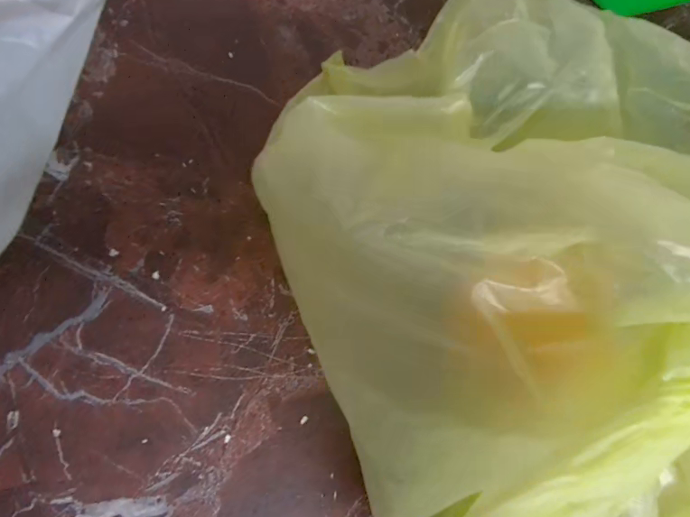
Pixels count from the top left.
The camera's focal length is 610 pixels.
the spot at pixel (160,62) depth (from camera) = 23.9 cm
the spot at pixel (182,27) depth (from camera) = 24.5 cm
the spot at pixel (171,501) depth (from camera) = 21.8 cm
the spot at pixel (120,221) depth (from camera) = 22.4 cm
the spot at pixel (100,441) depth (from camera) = 21.2 cm
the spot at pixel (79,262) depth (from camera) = 21.7 cm
